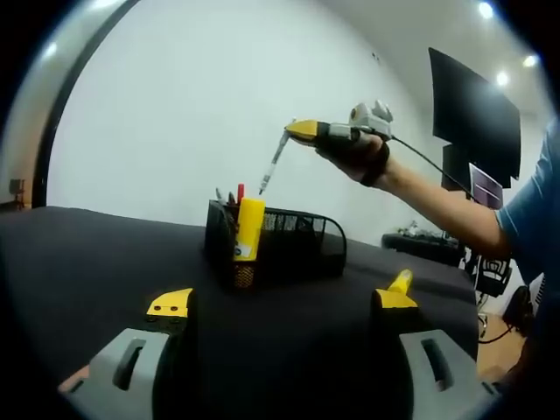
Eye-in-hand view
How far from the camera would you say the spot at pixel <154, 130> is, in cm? 43.7
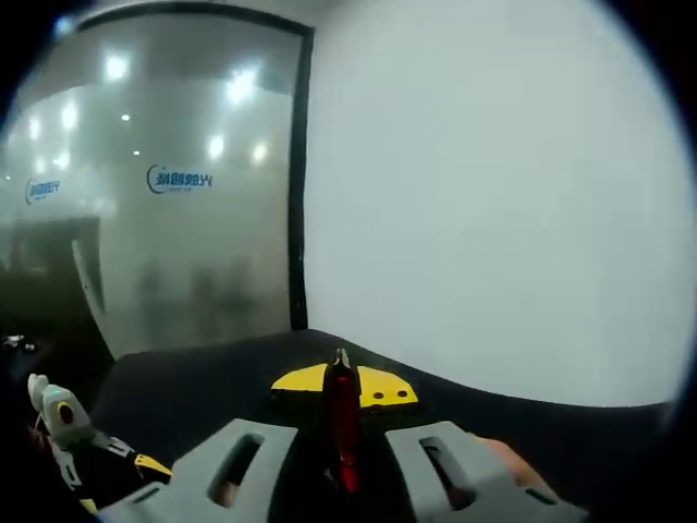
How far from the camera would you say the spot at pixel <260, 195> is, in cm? 75.9
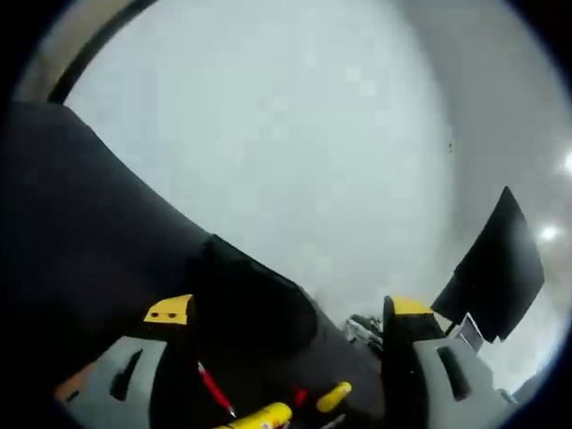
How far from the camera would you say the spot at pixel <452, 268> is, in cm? 205.8
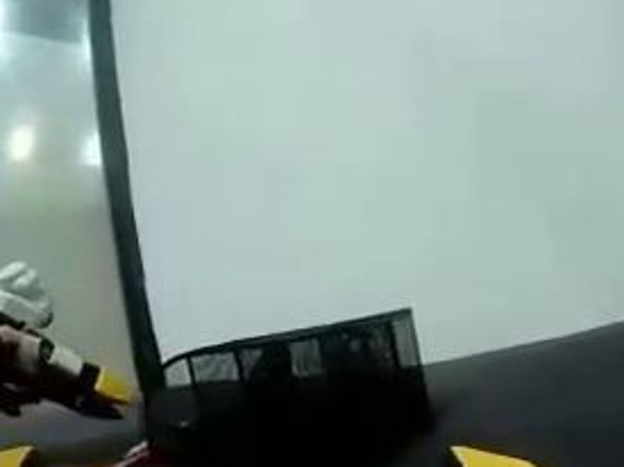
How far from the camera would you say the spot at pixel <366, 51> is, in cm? 73.8
